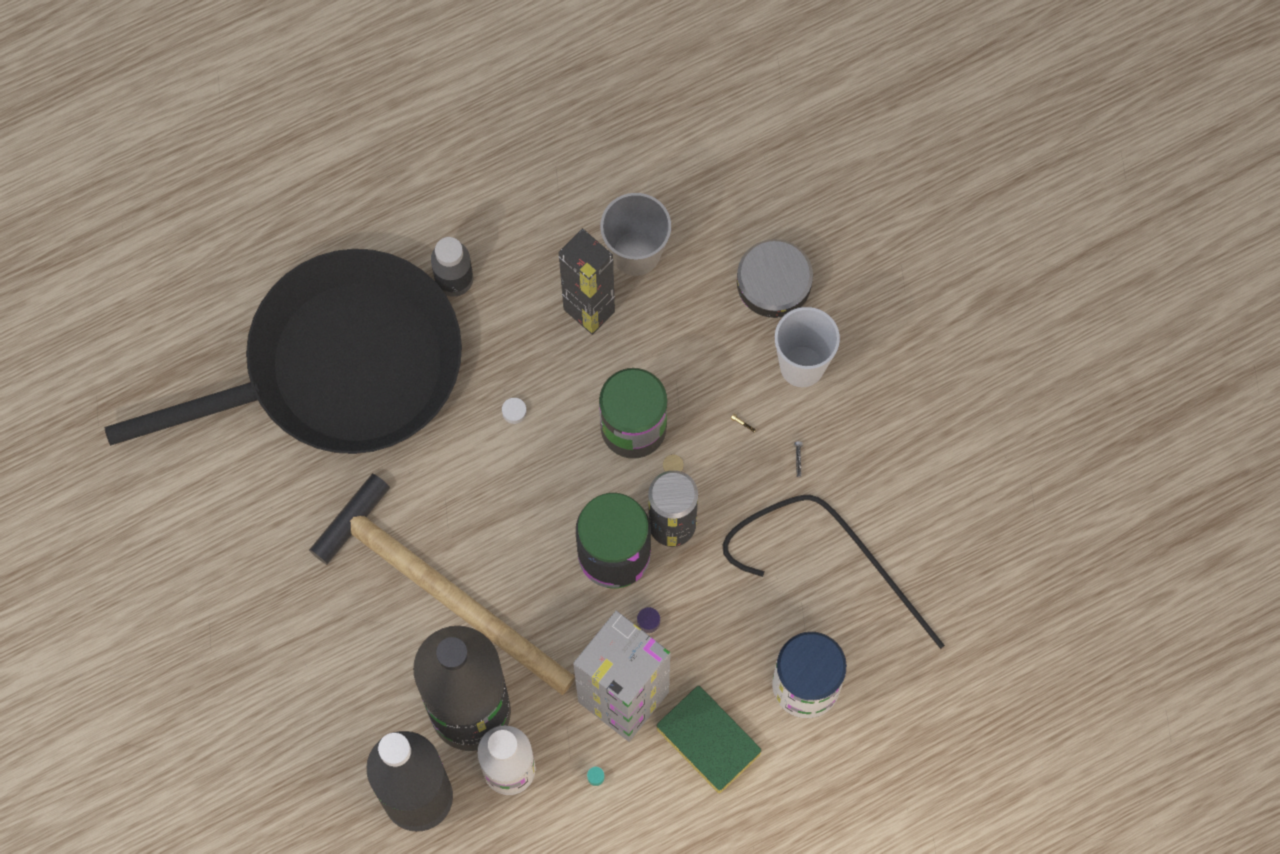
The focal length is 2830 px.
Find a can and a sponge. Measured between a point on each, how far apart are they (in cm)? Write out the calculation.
Can: at (774, 278), depth ≈ 318.2 cm
Sponge: at (708, 739), depth ≈ 304.5 cm
Gap in the image plane ≈ 50.8 cm
Depth gap = 318.2 - 304.5 = 13.7 cm
Distance = √(gap in the image plane² + depth gap²) = √(50.8² + 13.7²) = 52.6 cm
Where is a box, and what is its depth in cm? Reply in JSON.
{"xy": [622, 676], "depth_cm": 287.2}
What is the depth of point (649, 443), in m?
3.11
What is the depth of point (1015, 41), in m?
3.30
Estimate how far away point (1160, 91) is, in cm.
328.2
